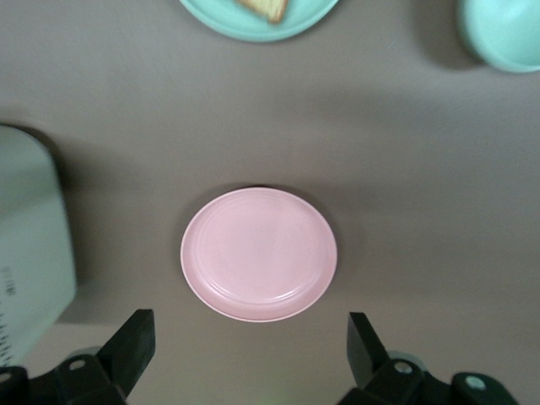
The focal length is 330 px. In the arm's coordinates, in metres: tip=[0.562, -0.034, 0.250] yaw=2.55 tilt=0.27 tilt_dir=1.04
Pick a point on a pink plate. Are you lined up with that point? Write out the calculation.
Pink plate: at (259, 251)
Spot straight below the gripper: (260, 184)
Gap right in the image ≈ -0.005 m
Gap up in the image ≈ -0.093 m
Image right, in the arm's axes = (cos(yaw), sin(yaw)) = (cos(2.55), sin(2.55)) = (-0.830, 0.558)
Image up, in the arm's axes = (-sin(yaw), cos(yaw)) = (-0.558, -0.830)
Move = gap right × image right + gap up × image up = -0.005 × (-0.830, 0.558) + (-0.093) × (-0.558, -0.830) = (0.056, 0.074) m
Target = tip + move = (0.562, -0.034) + (0.056, 0.074) = (0.618, 0.040) m
Length of the move = √(0.056² + 0.074²) = 0.093 m
Lined up (within 0.02 m)? 0.093 ≥ 0.02, so no
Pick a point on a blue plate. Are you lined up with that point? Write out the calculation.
Blue plate: at (228, 17)
Spot straight below the gripper: (260, 184)
Gap right in the image ≈ -0.027 m
Gap up in the image ≈ 0.180 m
Image right, in the arm's axes = (cos(yaw), sin(yaw)) = (cos(2.55), sin(2.55)) = (-0.830, 0.558)
Image up, in the arm's axes = (-sin(yaw), cos(yaw)) = (-0.558, -0.830)
Move = gap right × image right + gap up × image up = -0.027 × (-0.830, 0.558) + 0.180 × (-0.558, -0.830) = (-0.078, -0.164) m
Target = tip + move = (0.562, -0.034) + (-0.078, -0.164) = (0.484, -0.198) m
Length of the move = √((-0.078)² + (-0.164)²) = 0.182 m
Lined up (within 0.02 m)? 0.182 ≥ 0.02, so no
